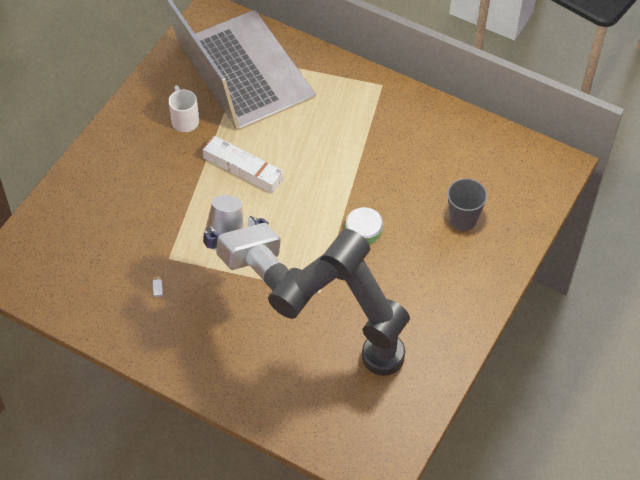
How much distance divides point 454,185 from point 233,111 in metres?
0.55

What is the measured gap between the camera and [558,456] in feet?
11.61

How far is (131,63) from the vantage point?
4279 mm

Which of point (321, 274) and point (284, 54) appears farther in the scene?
point (284, 54)

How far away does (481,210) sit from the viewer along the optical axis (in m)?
3.04

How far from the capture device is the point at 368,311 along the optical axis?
2.74 metres

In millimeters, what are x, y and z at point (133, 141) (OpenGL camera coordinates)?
(-445, 235, -3230)

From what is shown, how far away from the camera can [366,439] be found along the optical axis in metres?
2.80

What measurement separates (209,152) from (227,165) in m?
0.05

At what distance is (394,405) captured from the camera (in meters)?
2.85

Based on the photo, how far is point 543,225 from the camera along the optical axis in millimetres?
3103

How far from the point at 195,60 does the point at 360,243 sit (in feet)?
2.81

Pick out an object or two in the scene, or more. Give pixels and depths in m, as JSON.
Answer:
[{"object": "cup", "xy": [465, 203], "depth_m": 3.107}, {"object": "mug", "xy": [183, 110], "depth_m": 3.182}]

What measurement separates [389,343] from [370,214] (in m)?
0.41

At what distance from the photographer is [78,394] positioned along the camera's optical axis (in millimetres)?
3629

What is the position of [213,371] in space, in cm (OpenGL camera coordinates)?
(-22.7, -28.0, -288.8)

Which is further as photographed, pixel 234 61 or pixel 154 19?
pixel 154 19

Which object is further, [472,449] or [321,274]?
[472,449]
